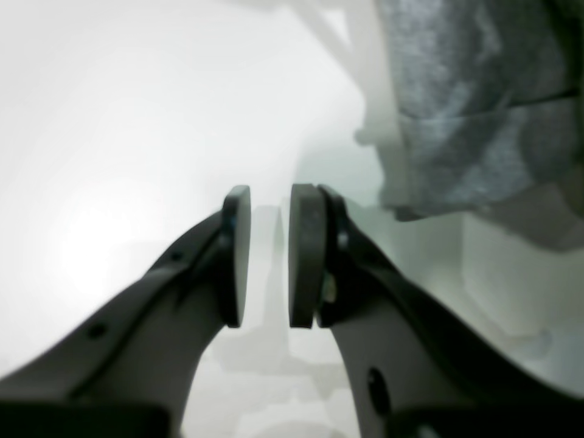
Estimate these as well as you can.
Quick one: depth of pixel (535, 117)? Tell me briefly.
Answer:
The distance from the camera to pixel (535, 117) is 14 cm.
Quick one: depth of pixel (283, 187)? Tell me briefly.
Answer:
The distance from the camera to pixel (283, 187) is 15 cm.
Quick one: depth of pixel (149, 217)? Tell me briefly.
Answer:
The distance from the camera to pixel (149, 217) is 15 cm.
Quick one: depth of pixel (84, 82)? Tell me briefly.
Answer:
The distance from the camera to pixel (84, 82) is 14 cm.
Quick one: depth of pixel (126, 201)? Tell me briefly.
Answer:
The distance from the camera to pixel (126, 201) is 15 cm.
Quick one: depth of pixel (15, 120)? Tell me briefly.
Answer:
The distance from the camera to pixel (15, 120) is 14 cm.
